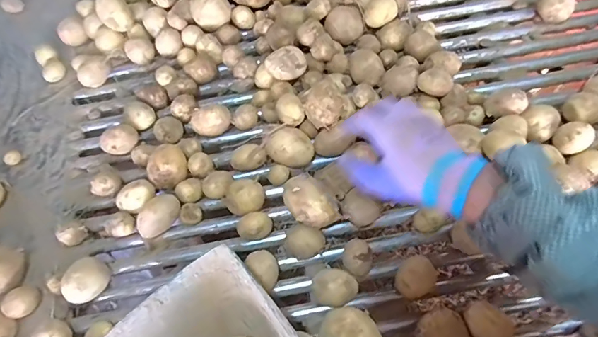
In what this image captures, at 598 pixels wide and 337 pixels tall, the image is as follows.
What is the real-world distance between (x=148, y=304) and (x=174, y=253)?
10.5cm

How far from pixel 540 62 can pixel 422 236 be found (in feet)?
1.077

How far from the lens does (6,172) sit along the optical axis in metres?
0.569

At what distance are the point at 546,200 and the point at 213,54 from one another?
1.568 ft

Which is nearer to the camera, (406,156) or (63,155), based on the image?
(406,156)

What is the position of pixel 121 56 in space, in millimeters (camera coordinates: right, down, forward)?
(-275, -172, 635)

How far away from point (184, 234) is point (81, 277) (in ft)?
0.399

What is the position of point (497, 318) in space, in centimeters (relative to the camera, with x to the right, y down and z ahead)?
(19.8, 15.0, 40.9)

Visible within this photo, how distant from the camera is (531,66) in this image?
59.9 centimetres

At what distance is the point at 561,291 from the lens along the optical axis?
307 millimetres

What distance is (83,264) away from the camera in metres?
0.471

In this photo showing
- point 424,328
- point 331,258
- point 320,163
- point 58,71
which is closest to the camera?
point 424,328

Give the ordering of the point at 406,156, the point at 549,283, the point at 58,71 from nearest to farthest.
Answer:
the point at 549,283
the point at 406,156
the point at 58,71

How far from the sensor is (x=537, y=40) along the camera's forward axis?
2.034 ft

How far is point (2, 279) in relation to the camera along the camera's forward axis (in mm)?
465

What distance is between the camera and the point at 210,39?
0.610 meters

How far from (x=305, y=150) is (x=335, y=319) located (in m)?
0.208

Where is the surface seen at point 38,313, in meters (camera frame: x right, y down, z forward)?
(-0.304, 0.169, 0.478)

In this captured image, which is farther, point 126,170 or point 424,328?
point 126,170

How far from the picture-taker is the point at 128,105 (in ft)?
1.910

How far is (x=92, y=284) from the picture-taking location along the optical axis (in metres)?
0.472

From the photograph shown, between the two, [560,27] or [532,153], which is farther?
[560,27]

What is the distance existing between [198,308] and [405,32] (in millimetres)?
459
